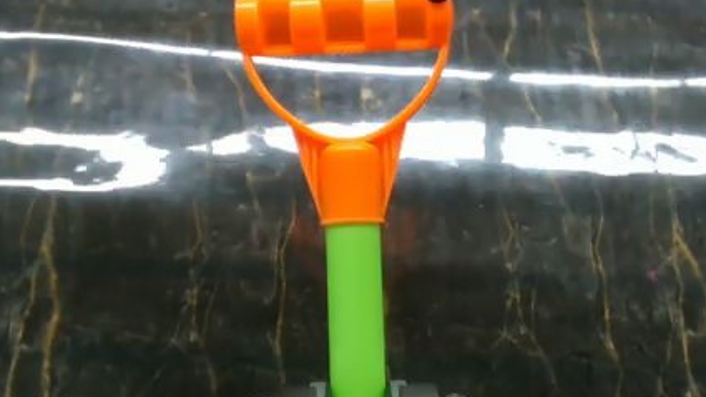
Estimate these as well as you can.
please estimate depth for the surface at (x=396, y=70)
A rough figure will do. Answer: about 39 cm
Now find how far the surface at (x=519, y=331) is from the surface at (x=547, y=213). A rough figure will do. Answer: about 6 cm
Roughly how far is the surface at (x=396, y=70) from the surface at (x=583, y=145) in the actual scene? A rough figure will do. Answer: about 10 cm
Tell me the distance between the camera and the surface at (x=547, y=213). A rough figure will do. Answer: about 36 cm
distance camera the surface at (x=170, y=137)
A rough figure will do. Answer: about 38 cm
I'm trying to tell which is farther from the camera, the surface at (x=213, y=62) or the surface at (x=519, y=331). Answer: the surface at (x=213, y=62)
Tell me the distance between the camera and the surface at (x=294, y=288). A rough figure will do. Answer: about 34 cm
